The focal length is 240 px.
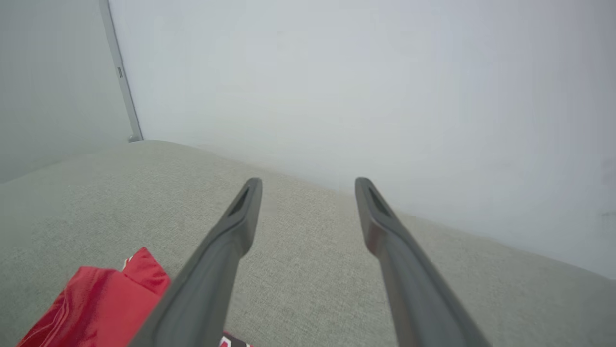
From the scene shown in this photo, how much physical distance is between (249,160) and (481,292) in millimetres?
671

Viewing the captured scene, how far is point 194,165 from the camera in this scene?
519 mm

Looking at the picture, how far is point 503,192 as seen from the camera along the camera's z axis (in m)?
0.49

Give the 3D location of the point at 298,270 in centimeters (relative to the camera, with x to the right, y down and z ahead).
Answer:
(-1.0, 11.9, 27.9)

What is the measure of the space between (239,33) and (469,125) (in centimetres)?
60.5

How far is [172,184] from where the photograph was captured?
0.43m

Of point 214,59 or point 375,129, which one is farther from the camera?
point 214,59

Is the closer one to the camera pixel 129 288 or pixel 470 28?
pixel 129 288

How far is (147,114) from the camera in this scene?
96.3 centimetres

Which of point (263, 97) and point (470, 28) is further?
point (263, 97)

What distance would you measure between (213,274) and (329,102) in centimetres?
56.5

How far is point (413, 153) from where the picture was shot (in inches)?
21.37

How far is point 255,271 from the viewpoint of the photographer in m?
0.27

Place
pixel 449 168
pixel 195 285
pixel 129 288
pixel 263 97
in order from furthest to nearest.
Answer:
pixel 263 97
pixel 449 168
pixel 129 288
pixel 195 285

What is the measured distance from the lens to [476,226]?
1.760 ft

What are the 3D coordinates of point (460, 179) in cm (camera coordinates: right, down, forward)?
(34.6, 2.0, 51.8)

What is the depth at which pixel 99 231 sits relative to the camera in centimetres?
31.5

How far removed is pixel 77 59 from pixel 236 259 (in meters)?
1.11

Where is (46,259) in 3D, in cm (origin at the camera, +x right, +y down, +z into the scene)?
(-32.0, 11.0, 27.1)

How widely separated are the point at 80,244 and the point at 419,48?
0.65 meters

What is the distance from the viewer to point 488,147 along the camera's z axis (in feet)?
1.55

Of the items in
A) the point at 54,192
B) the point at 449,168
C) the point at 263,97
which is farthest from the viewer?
the point at 263,97

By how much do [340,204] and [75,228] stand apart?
0.40m
